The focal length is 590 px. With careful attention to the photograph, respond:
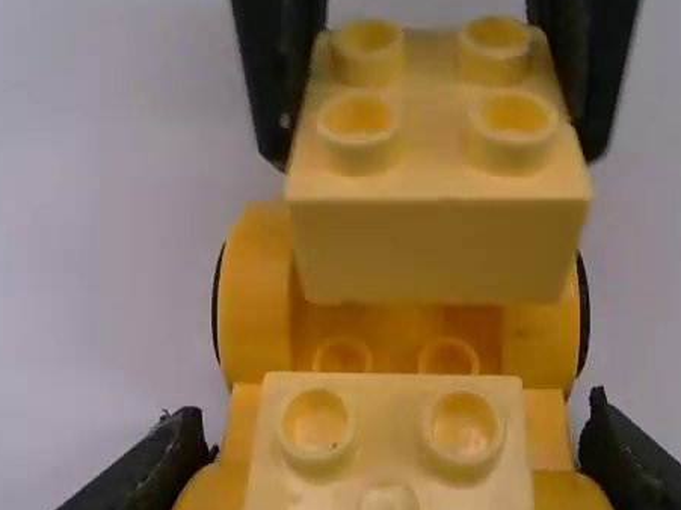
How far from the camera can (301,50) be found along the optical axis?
7.3 centimetres

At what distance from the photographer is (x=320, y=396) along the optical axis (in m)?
0.074

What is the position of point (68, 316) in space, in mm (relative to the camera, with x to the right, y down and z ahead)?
(-58, 13, 130)

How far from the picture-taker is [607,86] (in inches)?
2.58

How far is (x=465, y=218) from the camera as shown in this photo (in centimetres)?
6.4

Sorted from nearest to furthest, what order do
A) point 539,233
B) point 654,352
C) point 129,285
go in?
point 539,233, point 654,352, point 129,285

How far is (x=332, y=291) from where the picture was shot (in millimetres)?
74

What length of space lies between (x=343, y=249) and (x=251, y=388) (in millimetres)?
34

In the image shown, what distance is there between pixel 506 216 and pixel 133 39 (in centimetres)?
16.2

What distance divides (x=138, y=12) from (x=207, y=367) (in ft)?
0.440

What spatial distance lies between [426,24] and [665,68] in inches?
2.82

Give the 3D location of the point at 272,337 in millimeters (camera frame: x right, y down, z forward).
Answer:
(-10, 13, 92)

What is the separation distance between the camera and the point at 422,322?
0.090 metres

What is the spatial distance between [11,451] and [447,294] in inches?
3.55

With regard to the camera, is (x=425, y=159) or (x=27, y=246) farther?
(x=27, y=246)

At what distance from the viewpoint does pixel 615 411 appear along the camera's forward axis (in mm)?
84

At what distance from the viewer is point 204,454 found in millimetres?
85

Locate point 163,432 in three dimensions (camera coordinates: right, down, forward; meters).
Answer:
(-0.024, 0.024, 0.082)

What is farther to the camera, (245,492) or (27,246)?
(27,246)

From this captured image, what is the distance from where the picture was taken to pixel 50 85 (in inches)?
6.97

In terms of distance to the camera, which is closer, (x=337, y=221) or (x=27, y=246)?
(x=337, y=221)

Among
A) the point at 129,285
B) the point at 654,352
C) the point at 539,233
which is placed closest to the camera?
the point at 539,233

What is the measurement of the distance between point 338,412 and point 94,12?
0.180 metres
